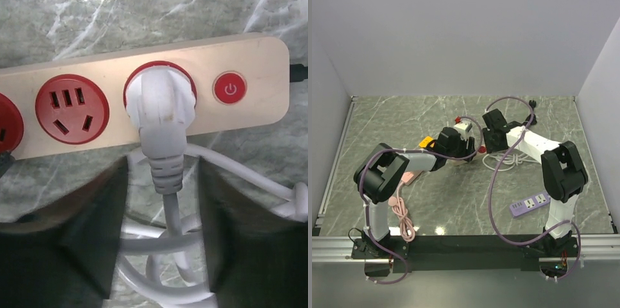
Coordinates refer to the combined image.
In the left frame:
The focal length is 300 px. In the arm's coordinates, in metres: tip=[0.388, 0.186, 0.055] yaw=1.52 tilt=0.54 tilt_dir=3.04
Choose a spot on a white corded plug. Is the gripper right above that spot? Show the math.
White corded plug: at (160, 109)
Where the gripper would land: (161, 164)
Gap right in the picture ≈ -0.001 m
Gap up in the picture ≈ 0.032 m
Picture right, in the arm's axes = (cos(yaw), sin(yaw)) = (cos(1.52), sin(1.52)) = (0.051, 0.999)
Picture up, in the arm's axes = (-sin(yaw), cos(yaw)) = (-0.999, 0.051)
Move = gap right · picture right + gap up · picture up = -0.001 · (0.051, 0.999) + 0.032 · (-0.999, 0.051) = (-0.032, 0.001) m
Target = tip + move = (0.388, 0.186) + (-0.032, 0.001) = (0.356, 0.187) m
Length of the move = √((-0.032)² + 0.001²) = 0.032 m
Lined up (within 0.02 m)? 0.032 ≥ 0.02, so no
